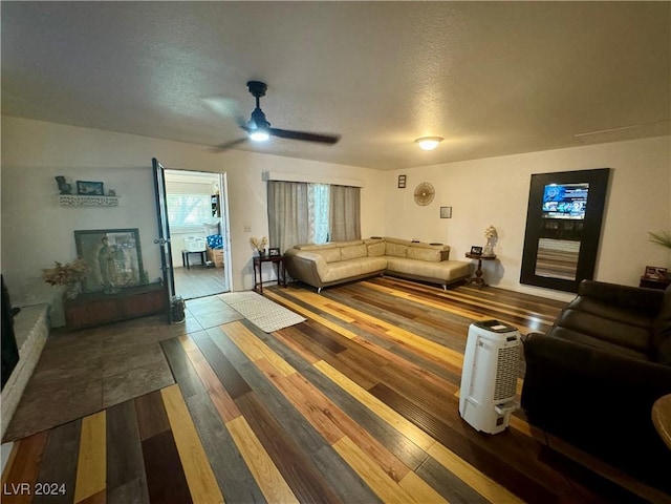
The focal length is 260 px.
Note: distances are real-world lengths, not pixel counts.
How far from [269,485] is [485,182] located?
533 centimetres

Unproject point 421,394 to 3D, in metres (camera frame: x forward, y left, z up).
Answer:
(2.09, -0.69, -1.14)

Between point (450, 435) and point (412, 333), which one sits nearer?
point (450, 435)

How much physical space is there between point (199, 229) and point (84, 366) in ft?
16.2

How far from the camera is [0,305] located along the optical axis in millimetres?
1688

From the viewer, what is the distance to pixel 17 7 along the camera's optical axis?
1237 millimetres

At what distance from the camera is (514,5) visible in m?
1.23

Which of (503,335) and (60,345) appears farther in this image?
(60,345)

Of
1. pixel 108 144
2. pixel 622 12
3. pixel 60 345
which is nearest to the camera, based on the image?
pixel 622 12

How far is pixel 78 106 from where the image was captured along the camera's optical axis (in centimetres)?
249

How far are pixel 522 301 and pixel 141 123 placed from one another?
5.79m

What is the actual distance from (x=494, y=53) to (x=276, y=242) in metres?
4.16

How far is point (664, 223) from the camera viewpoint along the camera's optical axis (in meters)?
3.36

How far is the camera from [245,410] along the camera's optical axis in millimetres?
1924

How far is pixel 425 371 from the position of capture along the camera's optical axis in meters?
2.38

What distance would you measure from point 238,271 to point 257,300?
2.61 ft

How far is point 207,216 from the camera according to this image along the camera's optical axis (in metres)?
7.03

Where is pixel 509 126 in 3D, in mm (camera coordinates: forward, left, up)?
(2984, -1983, 1432)

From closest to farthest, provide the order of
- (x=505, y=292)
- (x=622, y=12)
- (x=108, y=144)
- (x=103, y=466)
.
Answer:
(x=622, y=12), (x=103, y=466), (x=108, y=144), (x=505, y=292)

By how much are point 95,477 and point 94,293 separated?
2663 mm

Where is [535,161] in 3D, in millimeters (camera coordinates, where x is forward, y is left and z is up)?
(4266, -3263, 1481)

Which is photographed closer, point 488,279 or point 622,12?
point 622,12

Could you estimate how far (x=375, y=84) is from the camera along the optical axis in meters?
2.02
